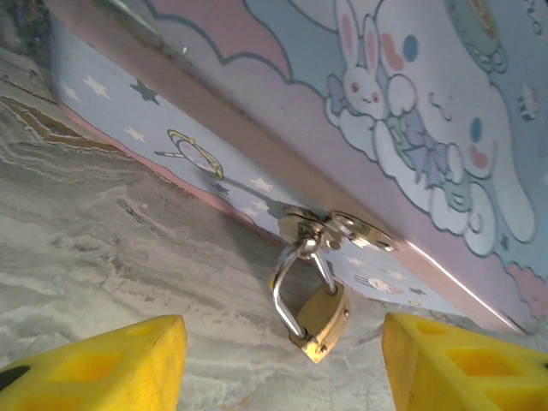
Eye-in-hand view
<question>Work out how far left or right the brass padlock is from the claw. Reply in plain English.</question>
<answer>I'd say 1.6 centimeters to the right.</answer>
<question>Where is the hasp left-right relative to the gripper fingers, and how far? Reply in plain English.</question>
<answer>Around 1.4 centimeters to the right.</answer>
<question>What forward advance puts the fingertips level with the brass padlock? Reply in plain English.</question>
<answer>About 3.1 centimeters, forward only.</answer>
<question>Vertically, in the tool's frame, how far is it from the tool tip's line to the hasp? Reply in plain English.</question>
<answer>Estimate: 2.5 centimeters up.</answer>
